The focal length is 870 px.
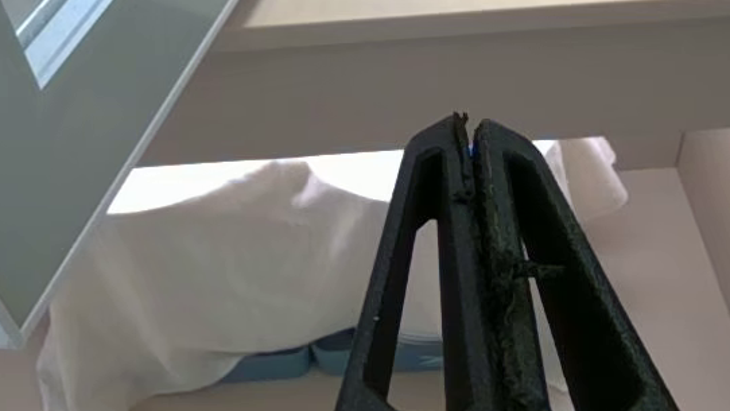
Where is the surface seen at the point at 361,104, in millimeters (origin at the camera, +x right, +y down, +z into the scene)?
(-2, -57, 492)

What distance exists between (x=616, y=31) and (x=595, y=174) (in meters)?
0.338

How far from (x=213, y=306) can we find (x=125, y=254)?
9.2 cm

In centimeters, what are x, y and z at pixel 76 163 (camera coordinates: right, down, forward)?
(-10.5, -1.5, 32.1)

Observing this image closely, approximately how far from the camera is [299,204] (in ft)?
2.380

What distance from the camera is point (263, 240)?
74.2 centimetres

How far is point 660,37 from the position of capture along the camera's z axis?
1.508ft

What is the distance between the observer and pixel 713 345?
2.827 ft

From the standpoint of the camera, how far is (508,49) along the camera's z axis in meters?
0.463

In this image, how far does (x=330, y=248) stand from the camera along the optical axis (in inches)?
28.87

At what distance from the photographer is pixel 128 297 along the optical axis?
772mm

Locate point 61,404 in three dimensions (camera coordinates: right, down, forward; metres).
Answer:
(-0.295, 0.194, 0.862)

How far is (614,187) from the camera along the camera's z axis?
2.616 ft

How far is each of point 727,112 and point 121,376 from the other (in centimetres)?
59.1

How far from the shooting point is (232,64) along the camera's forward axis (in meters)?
0.468
